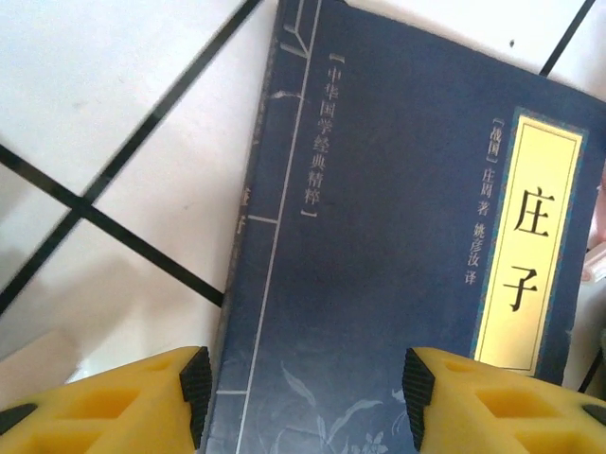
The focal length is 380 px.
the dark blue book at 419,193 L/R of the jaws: right
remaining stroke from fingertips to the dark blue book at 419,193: 43 mm
